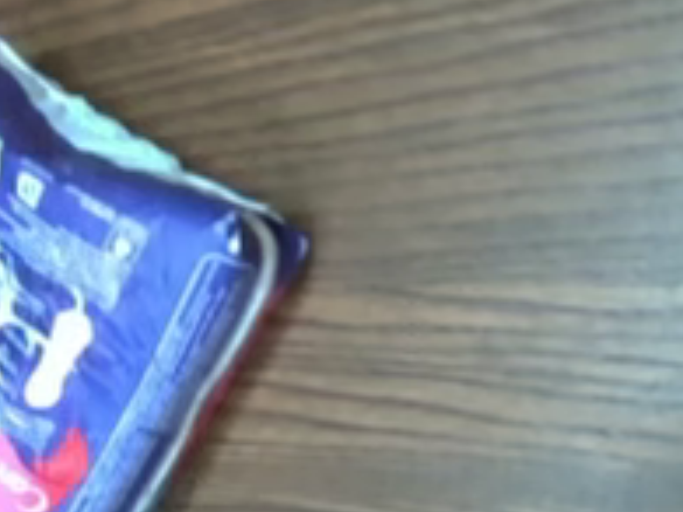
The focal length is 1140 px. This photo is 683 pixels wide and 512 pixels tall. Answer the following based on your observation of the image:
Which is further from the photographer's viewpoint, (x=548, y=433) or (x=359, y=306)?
(x=359, y=306)

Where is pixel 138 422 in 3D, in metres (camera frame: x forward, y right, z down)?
(0.335, -0.058, 0.049)

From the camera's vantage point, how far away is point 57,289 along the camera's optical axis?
0.343 m

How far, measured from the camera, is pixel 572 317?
0.342 metres

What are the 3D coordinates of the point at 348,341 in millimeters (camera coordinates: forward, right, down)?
(371, 3, 28)

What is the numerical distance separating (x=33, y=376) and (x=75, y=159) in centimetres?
6.5

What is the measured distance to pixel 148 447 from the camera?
0.341 metres

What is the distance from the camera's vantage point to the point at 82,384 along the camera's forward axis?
340 millimetres

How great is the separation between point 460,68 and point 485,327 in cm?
8.3

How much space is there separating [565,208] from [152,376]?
133 millimetres

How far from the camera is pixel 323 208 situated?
1.238 feet

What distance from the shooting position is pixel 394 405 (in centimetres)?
36.3

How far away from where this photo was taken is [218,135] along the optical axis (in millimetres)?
394

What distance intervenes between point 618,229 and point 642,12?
66 millimetres

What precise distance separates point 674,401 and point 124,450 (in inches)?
6.40

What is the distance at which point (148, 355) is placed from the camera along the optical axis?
0.332 meters

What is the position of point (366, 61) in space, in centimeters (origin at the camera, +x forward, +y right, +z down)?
(37.5, 0.9, -6.3)

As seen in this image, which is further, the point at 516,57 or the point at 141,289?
the point at 516,57

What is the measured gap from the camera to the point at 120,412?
1.101ft

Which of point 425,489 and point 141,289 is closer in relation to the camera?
point 141,289

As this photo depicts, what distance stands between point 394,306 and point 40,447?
115mm
